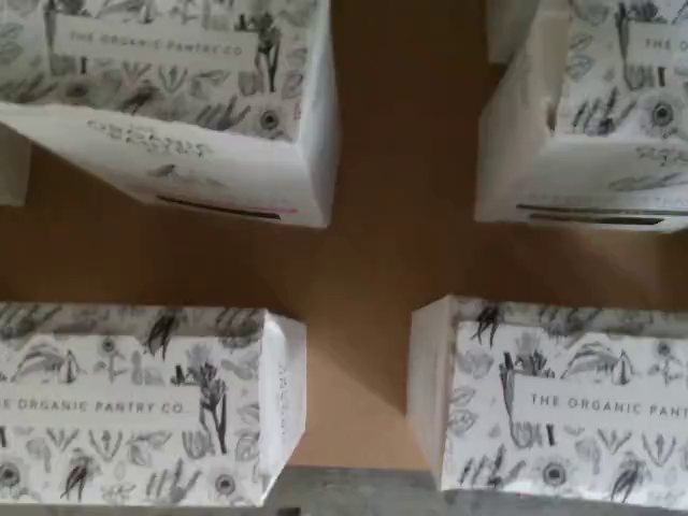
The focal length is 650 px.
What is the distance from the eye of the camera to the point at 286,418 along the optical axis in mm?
252

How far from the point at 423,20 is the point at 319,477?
1.034 feet

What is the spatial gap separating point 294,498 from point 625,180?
0.306 meters

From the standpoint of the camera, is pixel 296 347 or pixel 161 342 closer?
pixel 161 342

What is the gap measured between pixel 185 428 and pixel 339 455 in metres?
0.196

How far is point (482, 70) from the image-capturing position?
1.355 ft

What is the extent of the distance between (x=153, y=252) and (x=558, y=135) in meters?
0.264

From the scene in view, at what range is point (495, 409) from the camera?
0.209 metres

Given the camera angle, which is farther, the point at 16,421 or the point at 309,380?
the point at 309,380

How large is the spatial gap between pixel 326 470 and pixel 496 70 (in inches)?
11.51

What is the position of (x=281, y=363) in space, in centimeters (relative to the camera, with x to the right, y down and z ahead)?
(-2.7, 3.4, 23.7)

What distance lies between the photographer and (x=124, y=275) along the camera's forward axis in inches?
15.90

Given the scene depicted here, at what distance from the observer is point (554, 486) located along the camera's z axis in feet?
0.682

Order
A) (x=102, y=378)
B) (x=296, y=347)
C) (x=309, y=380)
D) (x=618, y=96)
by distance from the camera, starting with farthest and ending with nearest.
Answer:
1. (x=309, y=380)
2. (x=296, y=347)
3. (x=618, y=96)
4. (x=102, y=378)

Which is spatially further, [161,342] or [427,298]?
[427,298]

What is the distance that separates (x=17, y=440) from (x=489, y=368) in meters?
0.155

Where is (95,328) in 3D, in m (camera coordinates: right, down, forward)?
(-0.085, 0.019, 0.215)

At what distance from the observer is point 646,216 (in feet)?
1.171

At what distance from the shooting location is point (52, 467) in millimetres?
212

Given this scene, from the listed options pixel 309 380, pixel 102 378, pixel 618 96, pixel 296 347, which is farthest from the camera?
pixel 309 380

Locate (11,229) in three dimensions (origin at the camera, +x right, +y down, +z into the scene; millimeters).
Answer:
(-215, -25, 409)

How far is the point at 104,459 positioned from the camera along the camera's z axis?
21.1 cm

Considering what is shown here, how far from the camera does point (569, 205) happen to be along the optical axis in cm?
34.1
